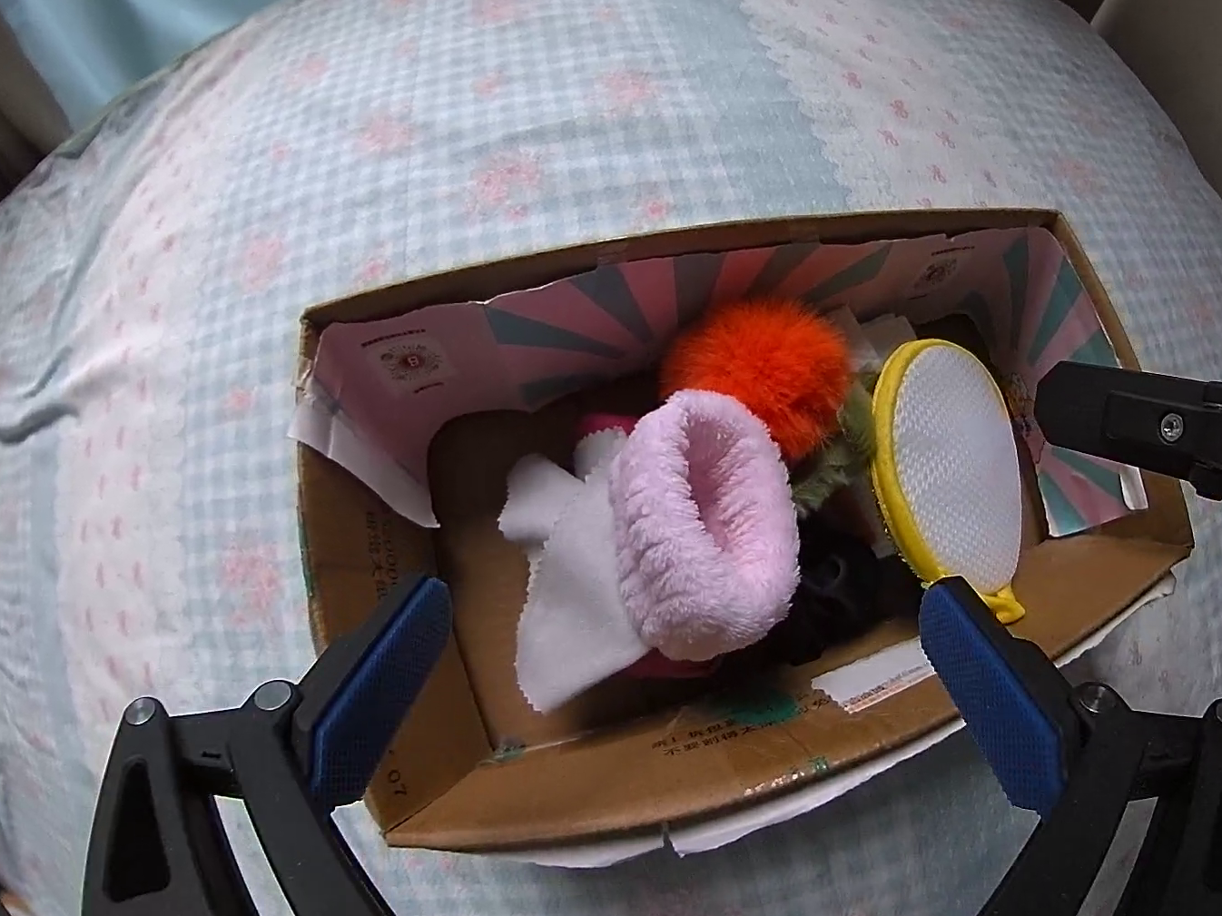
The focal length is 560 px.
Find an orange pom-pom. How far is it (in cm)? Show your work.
Position in the image: (770, 353)
Edge pixels: (689, 328), (841, 405)
Apparent size = √((841 − 689)² + (405 − 328)²) = 170 px
Actual size ≈ 5.9 cm
Distance from the camera = focal length × actual size ÷ apparent size = 560 × 5.9 ÷ 170 = 19.4 cm
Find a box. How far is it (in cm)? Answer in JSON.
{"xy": [477, 771], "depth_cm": 16.7}
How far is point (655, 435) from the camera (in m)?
0.158
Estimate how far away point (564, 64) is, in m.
0.327
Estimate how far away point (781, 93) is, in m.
0.334
